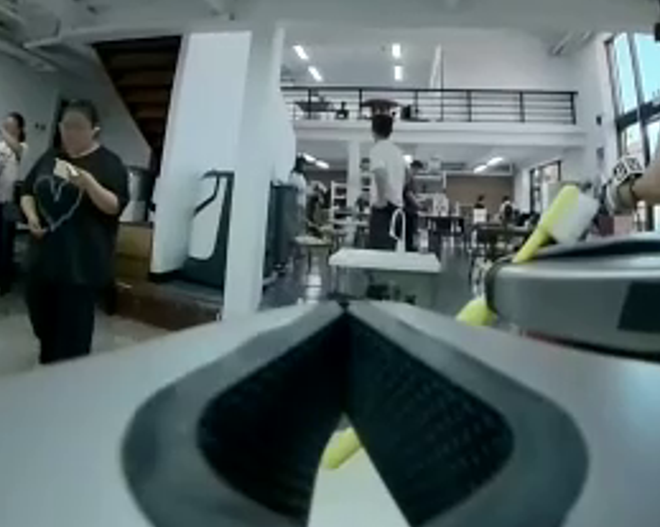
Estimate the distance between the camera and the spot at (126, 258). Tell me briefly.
Estimated at 9.8 ft.
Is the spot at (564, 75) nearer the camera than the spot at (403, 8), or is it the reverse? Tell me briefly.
Looks like the spot at (403, 8).
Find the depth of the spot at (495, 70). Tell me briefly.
About 10.5 ft from the camera.
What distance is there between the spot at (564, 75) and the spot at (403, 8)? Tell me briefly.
Roughly 6.5 ft in a straight line.
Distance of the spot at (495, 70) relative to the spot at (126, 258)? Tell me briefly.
approx 12.3 ft
